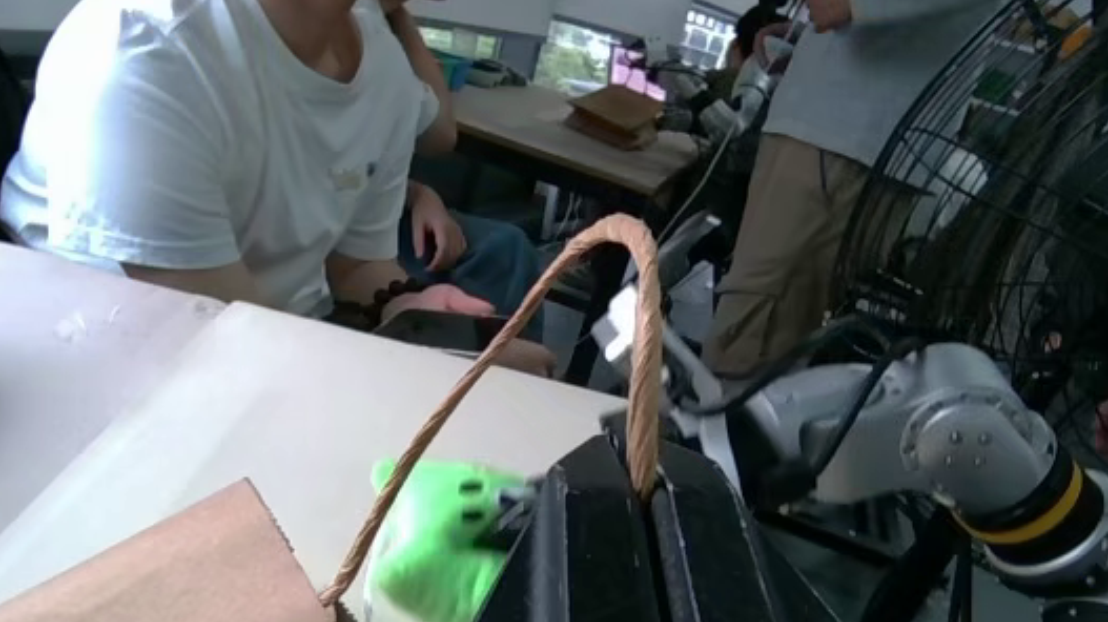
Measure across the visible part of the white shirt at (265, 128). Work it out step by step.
Physical size ≈ 36.5 cm
Opposite edges: (43, 63), (406, 170)
Apparent size = √((406 - 43)² + (170 - 63)²) = 378 px
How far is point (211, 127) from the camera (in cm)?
72.5
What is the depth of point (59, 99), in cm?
71.0
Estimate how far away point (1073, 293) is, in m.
0.653
